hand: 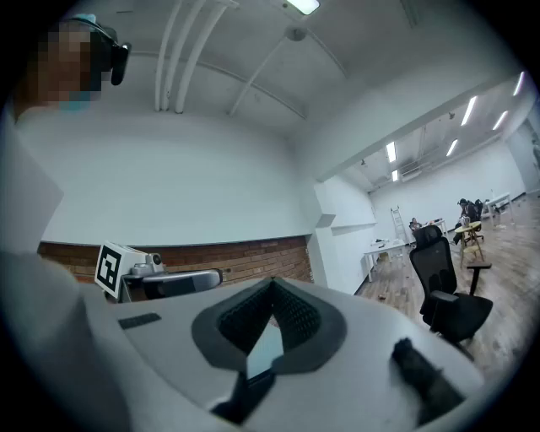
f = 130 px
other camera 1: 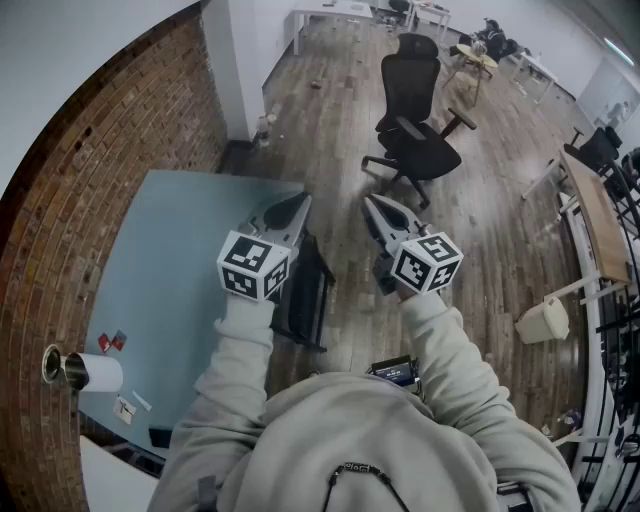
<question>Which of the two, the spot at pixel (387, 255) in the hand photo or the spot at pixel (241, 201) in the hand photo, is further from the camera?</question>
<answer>The spot at pixel (387, 255) in the hand photo.</answer>
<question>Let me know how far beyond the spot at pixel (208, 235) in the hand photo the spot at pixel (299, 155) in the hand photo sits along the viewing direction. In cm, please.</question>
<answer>About 113 cm.</answer>
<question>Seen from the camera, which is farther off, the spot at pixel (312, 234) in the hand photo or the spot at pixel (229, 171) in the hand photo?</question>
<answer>The spot at pixel (312, 234) in the hand photo.</answer>
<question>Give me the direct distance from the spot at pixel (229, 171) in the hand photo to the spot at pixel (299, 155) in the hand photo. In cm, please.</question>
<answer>About 136 cm.</answer>
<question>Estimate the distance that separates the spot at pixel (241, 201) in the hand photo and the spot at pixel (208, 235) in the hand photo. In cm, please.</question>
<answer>About 45 cm.</answer>
